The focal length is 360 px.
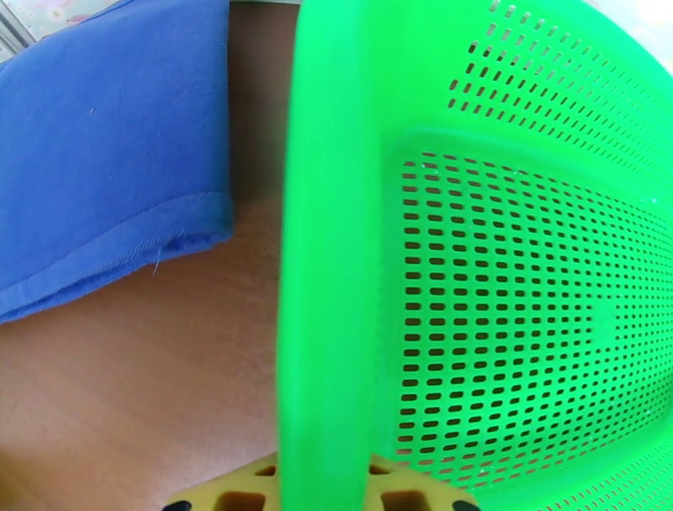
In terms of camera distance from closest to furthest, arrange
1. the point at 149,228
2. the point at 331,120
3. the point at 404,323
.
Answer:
the point at 331,120 → the point at 149,228 → the point at 404,323

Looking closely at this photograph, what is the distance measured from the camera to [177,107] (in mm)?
141

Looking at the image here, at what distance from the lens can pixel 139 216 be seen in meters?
0.139

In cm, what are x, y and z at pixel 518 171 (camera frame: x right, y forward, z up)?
(11.6, 18.8, 6.6)

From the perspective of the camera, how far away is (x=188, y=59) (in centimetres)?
14.3

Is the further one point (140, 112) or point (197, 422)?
point (197, 422)

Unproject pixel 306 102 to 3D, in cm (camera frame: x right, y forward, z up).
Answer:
(-0.5, 6.3, 3.4)

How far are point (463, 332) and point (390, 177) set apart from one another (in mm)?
89

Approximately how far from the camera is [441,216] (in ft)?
0.588

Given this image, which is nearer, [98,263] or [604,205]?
[98,263]

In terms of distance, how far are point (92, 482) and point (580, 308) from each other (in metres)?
0.355

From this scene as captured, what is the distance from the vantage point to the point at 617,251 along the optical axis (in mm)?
189

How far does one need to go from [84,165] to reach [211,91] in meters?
0.084

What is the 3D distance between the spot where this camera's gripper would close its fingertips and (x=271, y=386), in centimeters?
10.5

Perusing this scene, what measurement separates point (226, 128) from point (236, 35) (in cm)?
15.8

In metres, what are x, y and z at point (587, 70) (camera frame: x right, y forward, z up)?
(0.133, 0.116, 0.108)

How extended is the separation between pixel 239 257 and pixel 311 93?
0.146m

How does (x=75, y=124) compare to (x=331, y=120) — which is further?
(x=75, y=124)

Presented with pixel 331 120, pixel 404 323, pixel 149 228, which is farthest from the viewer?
pixel 404 323

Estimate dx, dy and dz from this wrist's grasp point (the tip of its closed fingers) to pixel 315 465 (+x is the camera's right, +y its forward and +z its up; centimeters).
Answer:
(-0.5, -3.1, 1.4)

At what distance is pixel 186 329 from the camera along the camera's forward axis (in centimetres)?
19.3

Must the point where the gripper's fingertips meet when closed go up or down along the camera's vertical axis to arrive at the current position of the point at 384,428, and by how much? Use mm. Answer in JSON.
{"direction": "down", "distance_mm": 24}

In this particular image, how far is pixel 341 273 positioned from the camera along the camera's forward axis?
0.061 m

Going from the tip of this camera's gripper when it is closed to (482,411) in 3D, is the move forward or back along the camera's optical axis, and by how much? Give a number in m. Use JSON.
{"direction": "forward", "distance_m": 0.076}

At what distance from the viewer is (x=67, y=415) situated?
0.598 ft

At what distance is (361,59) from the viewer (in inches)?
2.56
